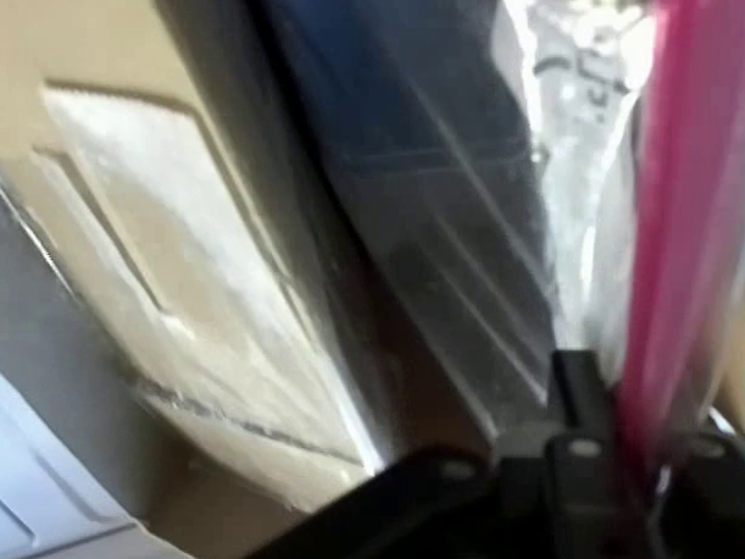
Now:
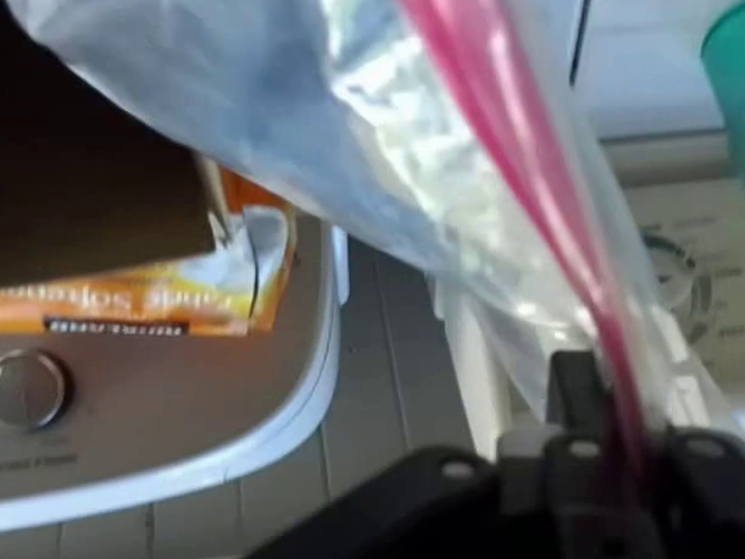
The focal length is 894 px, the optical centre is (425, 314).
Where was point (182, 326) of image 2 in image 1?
hidden
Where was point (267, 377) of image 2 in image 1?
out of view
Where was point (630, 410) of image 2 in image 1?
on the gripper
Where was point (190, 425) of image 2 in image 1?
out of view
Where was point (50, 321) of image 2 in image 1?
hidden
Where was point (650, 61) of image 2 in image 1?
out of view
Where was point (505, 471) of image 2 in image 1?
on the gripper
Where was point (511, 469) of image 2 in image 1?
on the gripper
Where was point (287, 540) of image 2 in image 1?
on the gripper
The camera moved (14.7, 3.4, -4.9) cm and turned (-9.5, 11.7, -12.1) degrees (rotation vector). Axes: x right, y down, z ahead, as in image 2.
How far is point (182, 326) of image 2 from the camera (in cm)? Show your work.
In image 1: hidden, so can't triangulate
Depth by eye ≈ 50.0 cm
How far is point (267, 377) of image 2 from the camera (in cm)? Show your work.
In image 1: out of view, so can't triangulate
Depth by eye ≈ 57.9 cm
